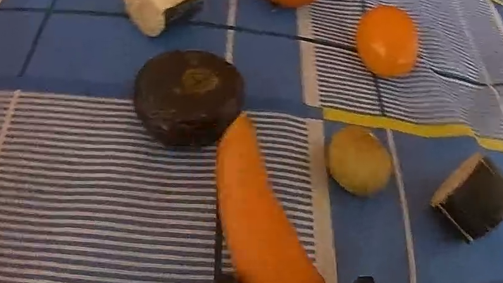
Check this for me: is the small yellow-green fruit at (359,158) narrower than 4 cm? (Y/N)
Y
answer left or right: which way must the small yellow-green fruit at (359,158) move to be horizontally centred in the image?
Left
